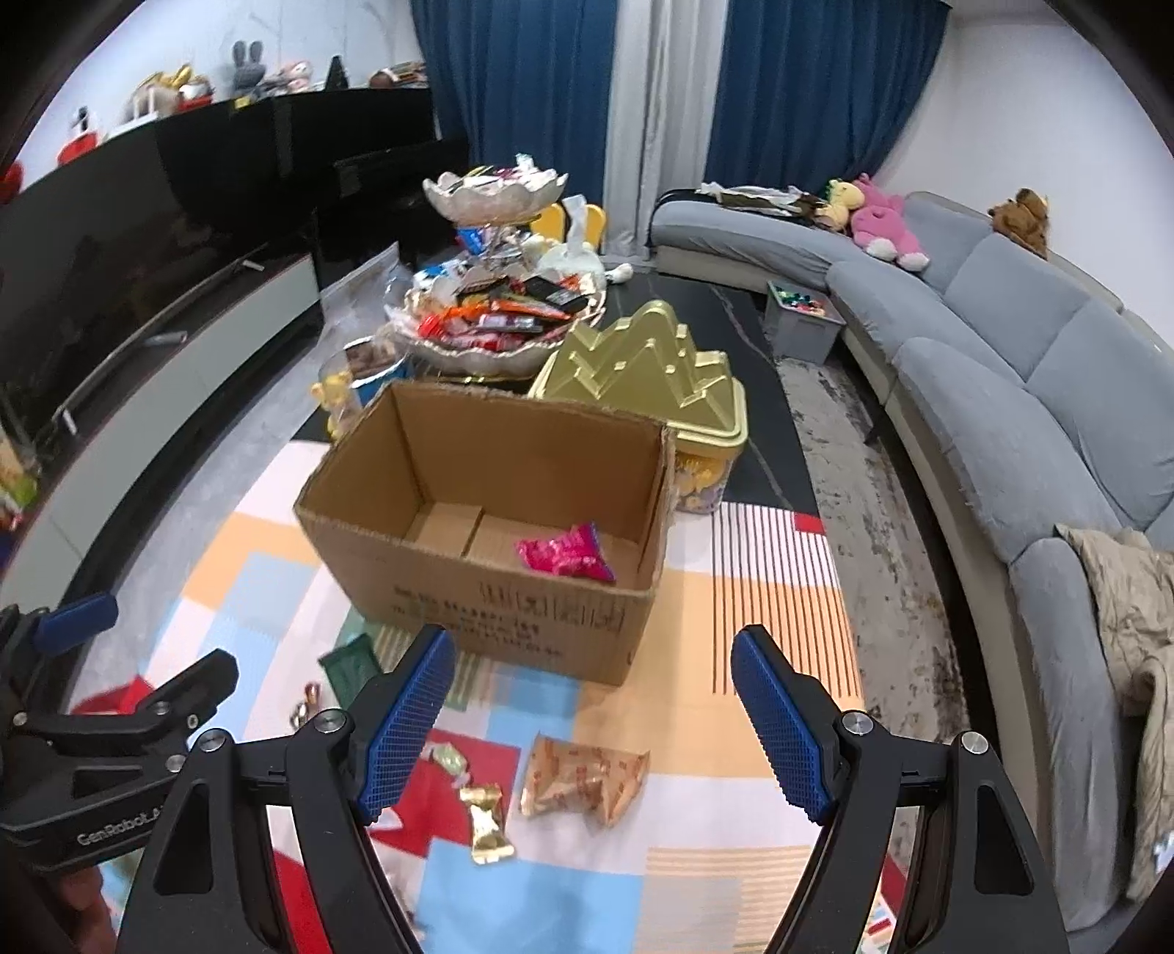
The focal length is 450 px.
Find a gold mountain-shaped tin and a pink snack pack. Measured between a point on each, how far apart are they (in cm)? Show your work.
Gold mountain-shaped tin: pixel (650, 381), depth ≈ 38.6 cm
Pink snack pack: pixel (568, 553), depth ≈ 36.9 cm
Gap in the image plane ≈ 16.5 cm
Depth gap = 38.6 - 36.9 = 1.7 cm
Straight-line distance = √(gap in the image plane² + depth gap²) = √(16.5² + 1.7²) = 16.6 cm
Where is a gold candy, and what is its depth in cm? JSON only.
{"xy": [487, 815], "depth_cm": 25.6}
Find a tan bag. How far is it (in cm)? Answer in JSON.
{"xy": [580, 776], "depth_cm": 25.8}
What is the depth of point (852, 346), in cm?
135.2
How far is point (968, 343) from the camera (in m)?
1.011
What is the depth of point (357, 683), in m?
0.309
